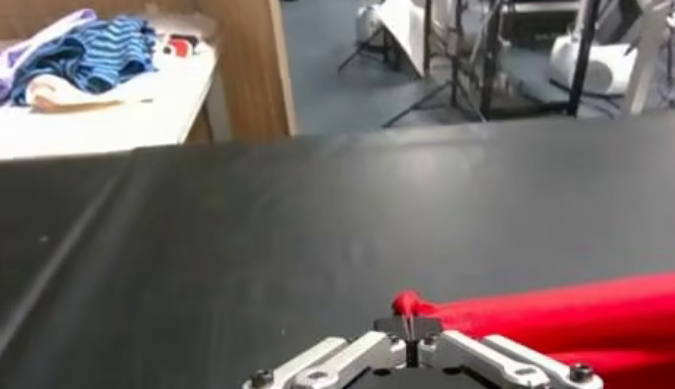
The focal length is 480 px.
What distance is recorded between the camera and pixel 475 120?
95.89 inches

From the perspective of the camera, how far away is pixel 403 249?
38.8cm

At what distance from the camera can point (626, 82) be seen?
101.49 inches

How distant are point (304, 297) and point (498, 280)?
145 millimetres

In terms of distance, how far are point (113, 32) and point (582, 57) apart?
2167 millimetres

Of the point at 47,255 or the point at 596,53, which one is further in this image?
the point at 596,53

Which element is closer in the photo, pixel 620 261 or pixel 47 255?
pixel 620 261

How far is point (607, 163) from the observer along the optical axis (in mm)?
480

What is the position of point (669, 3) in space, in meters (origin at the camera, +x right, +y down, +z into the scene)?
(1.077, -0.619, 1.460)

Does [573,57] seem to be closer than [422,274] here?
No

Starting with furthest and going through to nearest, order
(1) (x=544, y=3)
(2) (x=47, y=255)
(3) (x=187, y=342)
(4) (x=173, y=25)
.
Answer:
(1) (x=544, y=3) → (4) (x=173, y=25) → (2) (x=47, y=255) → (3) (x=187, y=342)

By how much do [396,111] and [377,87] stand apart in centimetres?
44.1

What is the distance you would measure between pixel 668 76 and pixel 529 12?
1.218 metres

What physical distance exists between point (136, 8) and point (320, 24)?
3504 mm

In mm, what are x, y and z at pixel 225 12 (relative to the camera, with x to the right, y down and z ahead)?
(-235, -386, 1064)

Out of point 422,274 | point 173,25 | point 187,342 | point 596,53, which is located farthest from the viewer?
point 596,53

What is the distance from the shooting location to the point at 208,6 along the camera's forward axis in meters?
1.161

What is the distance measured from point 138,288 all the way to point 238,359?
11.3 cm

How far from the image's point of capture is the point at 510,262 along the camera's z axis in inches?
14.33

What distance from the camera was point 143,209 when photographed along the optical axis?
1.523 feet

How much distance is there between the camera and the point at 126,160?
55.4 cm

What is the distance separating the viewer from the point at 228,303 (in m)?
0.350

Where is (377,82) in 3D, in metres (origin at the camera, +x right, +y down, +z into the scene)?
(0.269, -0.728, 3.159)
